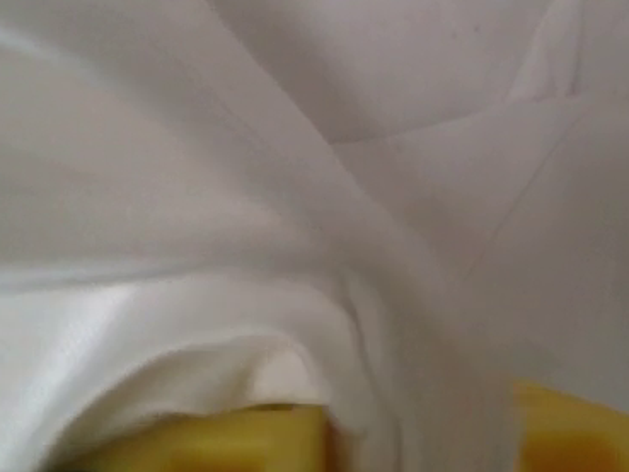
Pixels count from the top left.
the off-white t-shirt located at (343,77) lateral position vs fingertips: left by 0.009 metres
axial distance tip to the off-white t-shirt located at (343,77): 0.060 metres
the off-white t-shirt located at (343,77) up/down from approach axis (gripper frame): up by 0.026 metres
